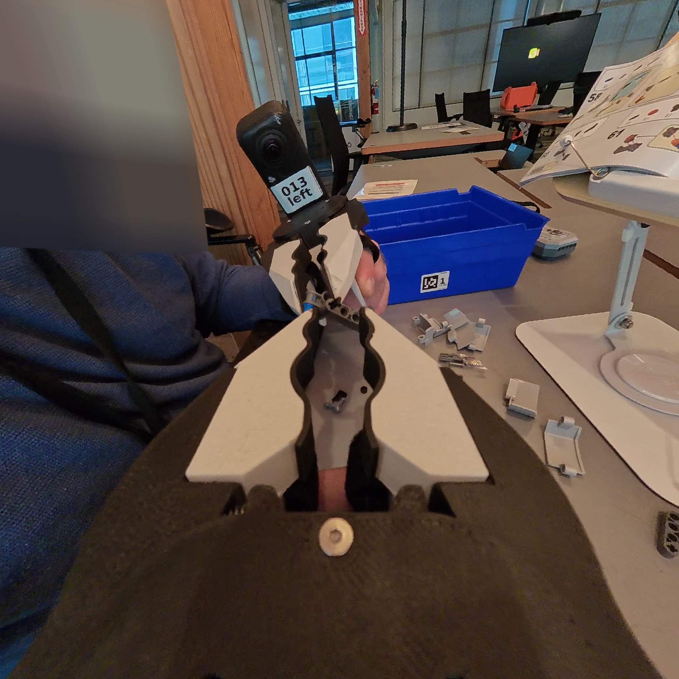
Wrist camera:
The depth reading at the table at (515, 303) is 40.8 cm.
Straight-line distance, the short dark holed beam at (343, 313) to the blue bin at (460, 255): 30.0 cm.
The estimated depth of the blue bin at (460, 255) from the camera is 39.0 cm.
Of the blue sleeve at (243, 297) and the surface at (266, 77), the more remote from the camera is the surface at (266, 77).
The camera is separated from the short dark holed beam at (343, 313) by 15.9 cm.
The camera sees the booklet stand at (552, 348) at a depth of 32.9 cm.
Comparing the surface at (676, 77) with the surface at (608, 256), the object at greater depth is the surface at (608, 256).
